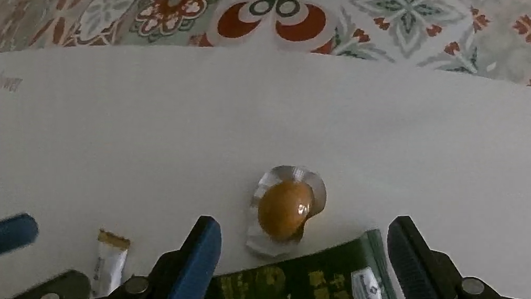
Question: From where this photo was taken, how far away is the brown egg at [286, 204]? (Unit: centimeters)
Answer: 14.0

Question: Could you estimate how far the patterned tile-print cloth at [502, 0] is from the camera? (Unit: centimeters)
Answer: 19.0

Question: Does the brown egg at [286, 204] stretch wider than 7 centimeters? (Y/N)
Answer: N

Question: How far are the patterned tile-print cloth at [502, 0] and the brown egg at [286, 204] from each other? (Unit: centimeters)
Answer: 20.5

